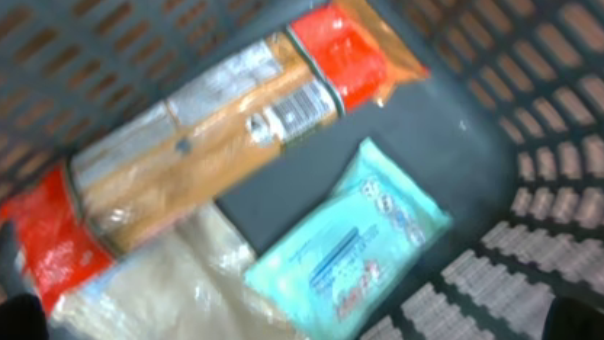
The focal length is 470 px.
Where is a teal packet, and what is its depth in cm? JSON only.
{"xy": [336, 265], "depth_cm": 33.4}
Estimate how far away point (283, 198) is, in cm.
35.9
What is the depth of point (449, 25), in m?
0.315
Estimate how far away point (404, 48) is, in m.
0.358
